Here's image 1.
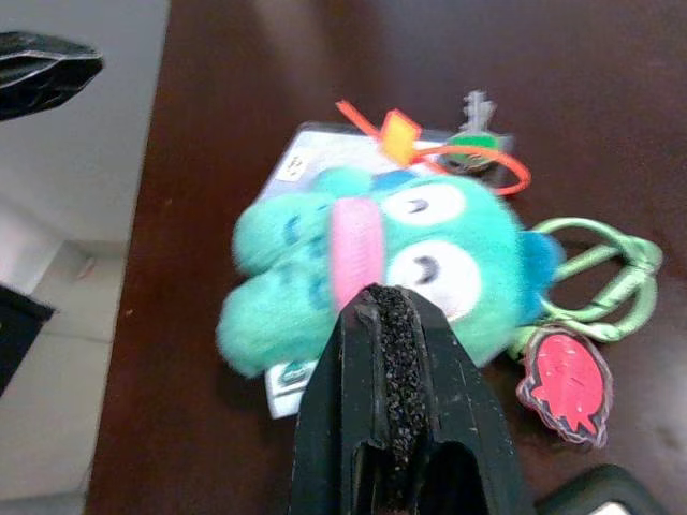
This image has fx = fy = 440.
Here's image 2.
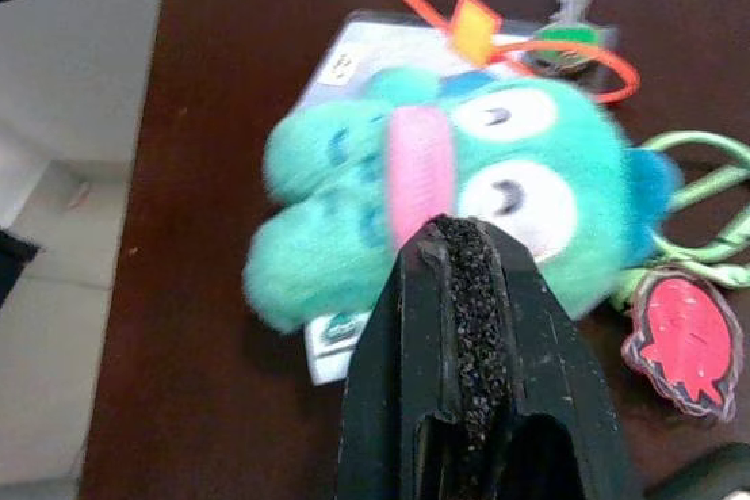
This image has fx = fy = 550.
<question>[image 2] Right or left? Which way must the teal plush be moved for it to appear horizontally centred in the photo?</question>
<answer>left</answer>
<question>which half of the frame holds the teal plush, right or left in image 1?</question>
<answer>right</answer>
